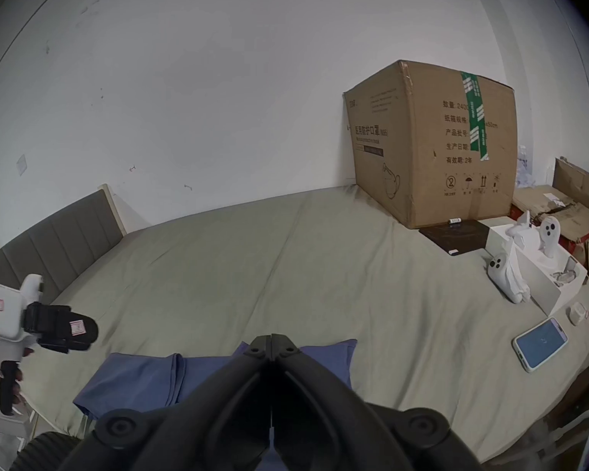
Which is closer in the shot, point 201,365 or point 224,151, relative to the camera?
point 201,365

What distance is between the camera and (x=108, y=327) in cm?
38.8

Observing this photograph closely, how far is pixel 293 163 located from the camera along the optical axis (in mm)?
1113

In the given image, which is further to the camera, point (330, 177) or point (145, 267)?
point (330, 177)

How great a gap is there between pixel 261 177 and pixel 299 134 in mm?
304

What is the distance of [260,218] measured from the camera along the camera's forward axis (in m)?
0.880

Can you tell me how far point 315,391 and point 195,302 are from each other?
47.0 centimetres

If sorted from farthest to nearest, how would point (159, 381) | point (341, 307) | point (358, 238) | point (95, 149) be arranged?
point (95, 149) > point (358, 238) > point (341, 307) > point (159, 381)

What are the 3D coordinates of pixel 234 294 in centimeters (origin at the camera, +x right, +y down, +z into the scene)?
(-13.6, 13.4, 46.9)

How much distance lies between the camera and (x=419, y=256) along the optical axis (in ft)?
1.593

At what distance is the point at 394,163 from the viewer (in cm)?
64.9

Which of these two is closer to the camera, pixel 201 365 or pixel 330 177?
pixel 201 365

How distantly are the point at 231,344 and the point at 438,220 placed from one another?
67.9cm

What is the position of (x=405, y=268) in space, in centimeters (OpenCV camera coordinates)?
(25.7, 7.2, 45.8)

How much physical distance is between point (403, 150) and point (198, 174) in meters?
1.002

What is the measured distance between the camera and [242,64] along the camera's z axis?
86.3 centimetres

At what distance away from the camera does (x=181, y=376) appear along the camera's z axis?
27.1 cm

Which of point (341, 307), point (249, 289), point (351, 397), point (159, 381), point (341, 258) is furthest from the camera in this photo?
point (341, 258)

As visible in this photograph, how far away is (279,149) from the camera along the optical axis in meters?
1.074

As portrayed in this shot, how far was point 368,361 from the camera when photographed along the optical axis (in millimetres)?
279

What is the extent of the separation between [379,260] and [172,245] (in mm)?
763

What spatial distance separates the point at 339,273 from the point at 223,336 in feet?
0.924

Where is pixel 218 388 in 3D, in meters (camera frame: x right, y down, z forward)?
(-0.025, 0.053, 0.059)
